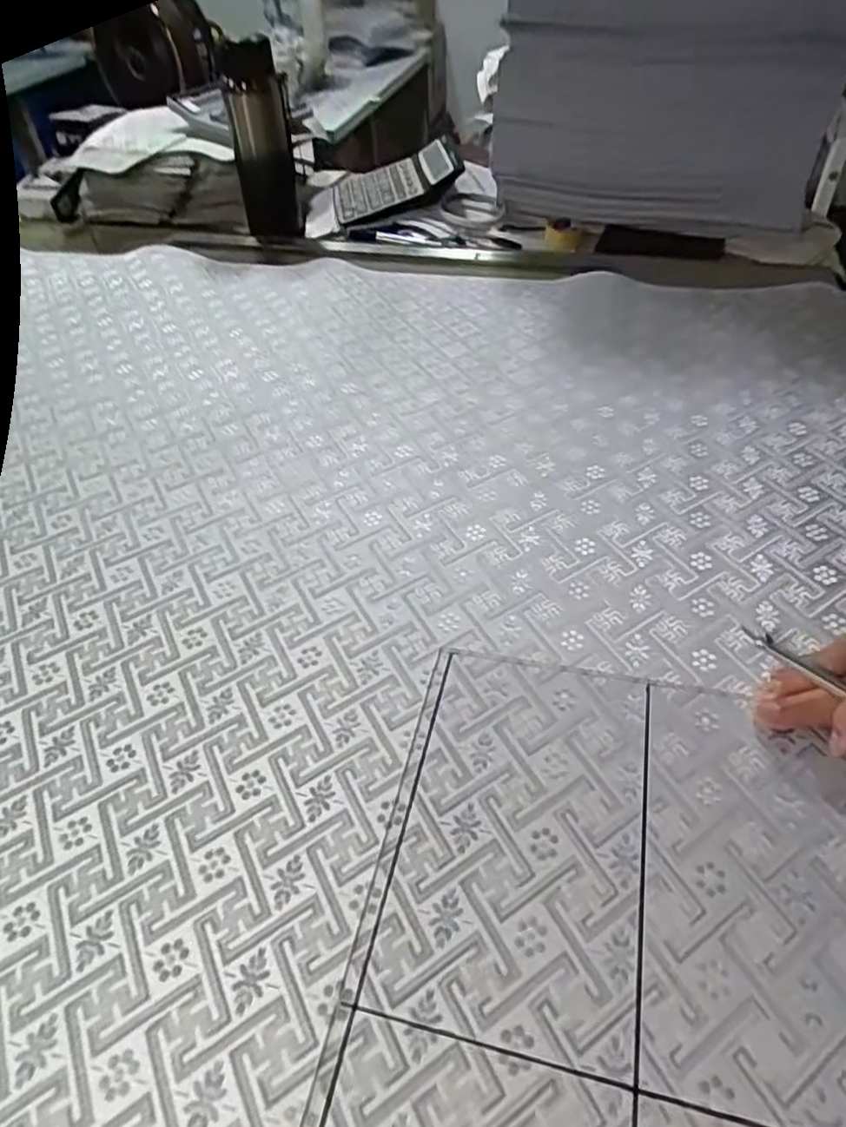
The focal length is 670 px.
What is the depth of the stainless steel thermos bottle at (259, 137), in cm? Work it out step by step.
Edge pixels: (245, 38), (283, 239)
Physical span ≈ 27.2 cm
Span in pixels = √((283 − 245)² + (239 − 38)²) = 205 px
Distance = focal length × physical span ÷ span in pixels = 670 × 27.2 ÷ 205 = 88.9 cm
